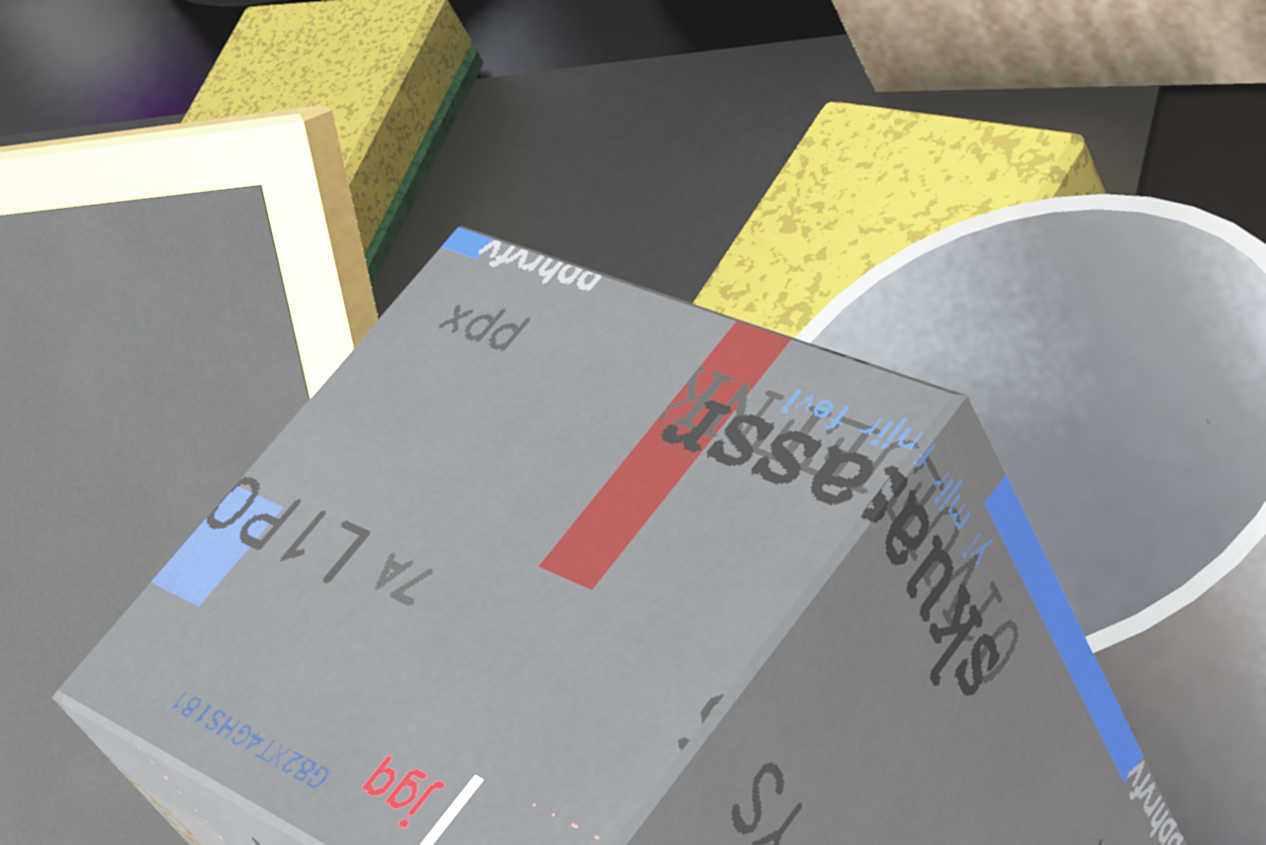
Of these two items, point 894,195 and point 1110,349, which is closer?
point 1110,349

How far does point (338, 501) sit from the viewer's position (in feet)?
0.97

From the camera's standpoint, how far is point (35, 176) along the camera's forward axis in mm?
419

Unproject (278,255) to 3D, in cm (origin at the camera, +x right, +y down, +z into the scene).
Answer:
(-5.0, -2.4, 40.5)

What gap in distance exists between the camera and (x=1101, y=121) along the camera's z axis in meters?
0.60

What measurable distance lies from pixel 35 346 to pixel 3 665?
5.5 cm

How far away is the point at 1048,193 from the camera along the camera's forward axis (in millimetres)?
534

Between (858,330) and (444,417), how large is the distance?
15.1 centimetres

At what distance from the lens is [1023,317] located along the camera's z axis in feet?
1.45

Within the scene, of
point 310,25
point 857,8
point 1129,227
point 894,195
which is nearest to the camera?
point 1129,227

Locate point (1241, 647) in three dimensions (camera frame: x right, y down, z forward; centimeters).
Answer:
(8.2, 3.0, 38.6)

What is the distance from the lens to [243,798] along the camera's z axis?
27.3 centimetres

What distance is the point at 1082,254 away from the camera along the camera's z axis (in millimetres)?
433

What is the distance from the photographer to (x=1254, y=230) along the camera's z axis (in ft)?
1.84

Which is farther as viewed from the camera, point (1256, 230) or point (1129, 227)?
point (1256, 230)

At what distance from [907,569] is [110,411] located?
187 mm

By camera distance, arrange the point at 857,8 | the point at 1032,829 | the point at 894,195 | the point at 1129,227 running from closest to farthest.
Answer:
the point at 1032,829
the point at 1129,227
the point at 894,195
the point at 857,8

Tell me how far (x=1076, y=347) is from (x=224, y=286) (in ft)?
0.44

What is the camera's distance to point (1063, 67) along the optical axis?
23.77 inches

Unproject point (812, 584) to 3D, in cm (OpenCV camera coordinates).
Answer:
(1.6, 1.5, 26.2)

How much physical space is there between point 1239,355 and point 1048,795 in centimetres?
14.5

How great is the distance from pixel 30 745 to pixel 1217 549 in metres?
0.20
